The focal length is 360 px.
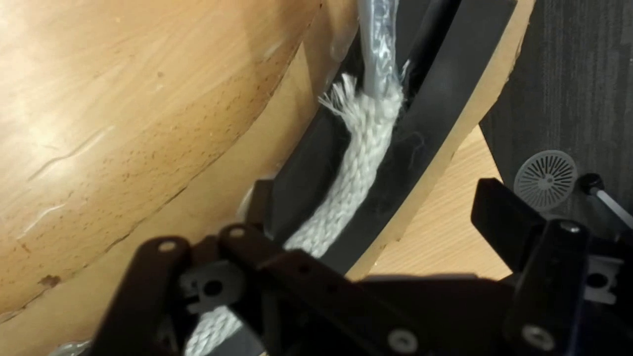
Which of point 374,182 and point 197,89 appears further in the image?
point 197,89

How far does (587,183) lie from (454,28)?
4.469ft

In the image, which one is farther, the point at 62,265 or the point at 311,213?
the point at 62,265

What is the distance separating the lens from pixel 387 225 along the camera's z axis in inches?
8.96

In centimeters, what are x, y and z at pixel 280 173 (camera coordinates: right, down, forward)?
(-2.2, -0.3, 21.2)

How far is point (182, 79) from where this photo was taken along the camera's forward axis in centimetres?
25.9

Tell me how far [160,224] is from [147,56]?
4.72 inches

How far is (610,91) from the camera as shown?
3.887 feet

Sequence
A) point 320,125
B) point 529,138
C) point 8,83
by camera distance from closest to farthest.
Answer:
point 320,125 → point 8,83 → point 529,138

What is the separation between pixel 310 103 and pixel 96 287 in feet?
0.557

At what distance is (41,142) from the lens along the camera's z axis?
0.269 meters

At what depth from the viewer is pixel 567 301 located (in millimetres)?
78

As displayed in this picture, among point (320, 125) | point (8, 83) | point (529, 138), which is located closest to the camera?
point (320, 125)

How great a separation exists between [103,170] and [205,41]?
124mm

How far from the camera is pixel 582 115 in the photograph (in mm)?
1203

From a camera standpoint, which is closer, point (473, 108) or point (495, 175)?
point (473, 108)

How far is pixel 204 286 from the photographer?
0.365 ft

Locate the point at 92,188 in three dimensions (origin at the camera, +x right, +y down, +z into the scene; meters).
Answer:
(-0.172, 0.007, 0.276)

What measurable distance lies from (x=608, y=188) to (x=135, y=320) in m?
1.599

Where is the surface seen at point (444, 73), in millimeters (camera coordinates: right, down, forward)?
(69, -58, 200)

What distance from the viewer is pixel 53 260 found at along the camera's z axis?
11.35 inches

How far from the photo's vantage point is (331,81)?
205 millimetres

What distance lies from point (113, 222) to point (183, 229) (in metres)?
0.092
